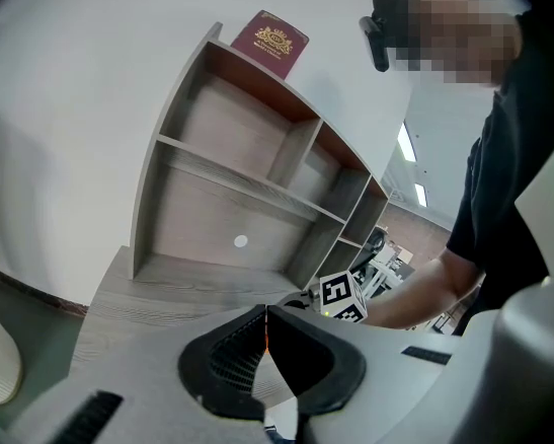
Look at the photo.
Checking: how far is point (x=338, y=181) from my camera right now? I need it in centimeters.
63.5cm.
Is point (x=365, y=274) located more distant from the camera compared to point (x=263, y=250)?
Yes.
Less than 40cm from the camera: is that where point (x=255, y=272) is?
No.
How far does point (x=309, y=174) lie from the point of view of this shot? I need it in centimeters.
56.3cm.
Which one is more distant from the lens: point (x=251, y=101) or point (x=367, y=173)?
Point (x=367, y=173).
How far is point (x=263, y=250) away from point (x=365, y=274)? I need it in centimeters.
299.2cm.
